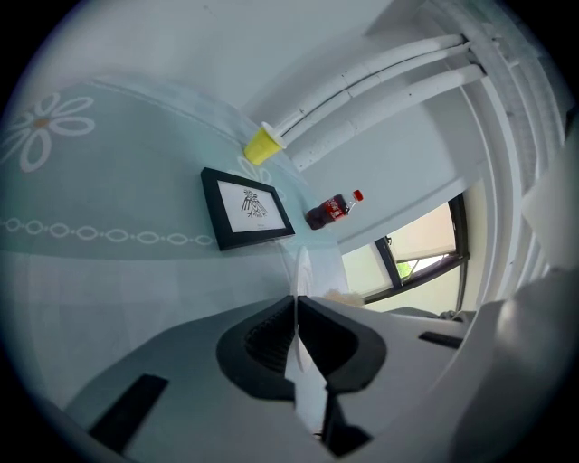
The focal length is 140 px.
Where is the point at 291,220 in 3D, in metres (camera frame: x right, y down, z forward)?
(0.003, -0.026, 0.312)

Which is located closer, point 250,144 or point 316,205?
point 250,144

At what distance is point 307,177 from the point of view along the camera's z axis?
76.3 cm

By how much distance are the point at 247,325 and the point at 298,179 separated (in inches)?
20.64

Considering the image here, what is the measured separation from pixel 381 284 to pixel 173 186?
181.6 cm

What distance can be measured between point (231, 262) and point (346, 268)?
1438 mm

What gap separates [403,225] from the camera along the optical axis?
735mm

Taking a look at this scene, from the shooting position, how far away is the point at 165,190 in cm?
11.3

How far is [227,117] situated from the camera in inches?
11.41

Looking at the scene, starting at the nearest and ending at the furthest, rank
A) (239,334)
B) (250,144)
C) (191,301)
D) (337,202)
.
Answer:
(239,334) → (191,301) → (250,144) → (337,202)

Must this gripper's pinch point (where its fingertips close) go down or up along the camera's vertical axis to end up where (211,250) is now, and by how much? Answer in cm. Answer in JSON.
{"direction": "up", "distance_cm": 3.3}

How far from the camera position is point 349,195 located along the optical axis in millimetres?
331

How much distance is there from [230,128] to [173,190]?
25.8 centimetres

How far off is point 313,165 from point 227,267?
2.443ft

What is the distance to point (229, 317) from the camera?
69 mm

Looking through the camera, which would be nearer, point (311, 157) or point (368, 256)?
point (311, 157)

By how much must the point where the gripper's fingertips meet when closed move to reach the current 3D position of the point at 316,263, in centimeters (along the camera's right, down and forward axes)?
(5.2, 2.1, 20.2)

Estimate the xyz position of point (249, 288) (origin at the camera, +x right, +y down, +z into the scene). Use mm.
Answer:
(-48, 67, 149)

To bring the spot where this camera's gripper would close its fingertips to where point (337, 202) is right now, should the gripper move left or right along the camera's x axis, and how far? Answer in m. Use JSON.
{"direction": "right", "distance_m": 0.111}

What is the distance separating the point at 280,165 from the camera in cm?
42.6

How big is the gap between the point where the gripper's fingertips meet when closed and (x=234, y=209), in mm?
133

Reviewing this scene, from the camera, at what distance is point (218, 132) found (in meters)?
0.23

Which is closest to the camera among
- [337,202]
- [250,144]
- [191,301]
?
[191,301]

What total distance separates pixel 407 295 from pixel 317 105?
6.674 ft

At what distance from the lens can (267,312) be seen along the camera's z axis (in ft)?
0.26

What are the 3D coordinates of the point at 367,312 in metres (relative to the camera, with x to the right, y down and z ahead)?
(0.047, 0.050, 0.070)
